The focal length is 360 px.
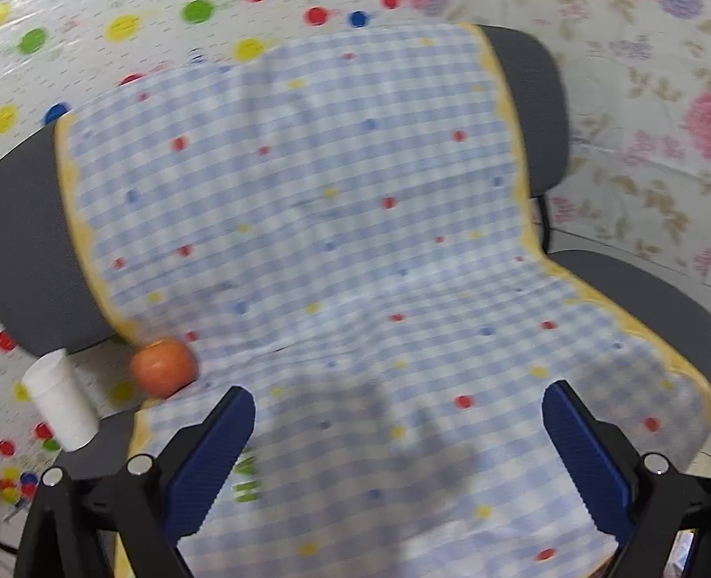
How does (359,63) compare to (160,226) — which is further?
(359,63)

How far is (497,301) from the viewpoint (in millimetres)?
421

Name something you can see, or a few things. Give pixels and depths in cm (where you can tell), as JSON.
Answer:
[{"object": "grey chair", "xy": [662, 306], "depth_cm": 32.4}, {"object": "orange round fruit", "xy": [164, 367], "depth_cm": 37.2}, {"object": "white paper cup", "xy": [59, 402]}, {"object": "blue checked cloth", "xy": [341, 224], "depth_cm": 43.3}]

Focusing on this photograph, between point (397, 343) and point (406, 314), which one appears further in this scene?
point (406, 314)

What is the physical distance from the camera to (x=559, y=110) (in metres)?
0.435

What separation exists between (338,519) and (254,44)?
64.8 centimetres

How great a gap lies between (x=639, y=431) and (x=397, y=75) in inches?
18.51

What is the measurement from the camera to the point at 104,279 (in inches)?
13.57

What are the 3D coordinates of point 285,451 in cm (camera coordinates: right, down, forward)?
(-6.3, 13.9, 28.5)

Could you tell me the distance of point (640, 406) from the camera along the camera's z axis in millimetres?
237

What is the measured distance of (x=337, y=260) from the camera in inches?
17.79

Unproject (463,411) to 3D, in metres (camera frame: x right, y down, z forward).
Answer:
(0.091, 0.106, 0.285)

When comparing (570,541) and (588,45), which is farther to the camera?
(588,45)

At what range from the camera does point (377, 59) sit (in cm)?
38.2

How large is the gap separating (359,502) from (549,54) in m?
0.630

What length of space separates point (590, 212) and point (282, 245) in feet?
1.824

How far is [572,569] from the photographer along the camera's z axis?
18.4 cm

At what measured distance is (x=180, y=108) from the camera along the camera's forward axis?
1.067 feet
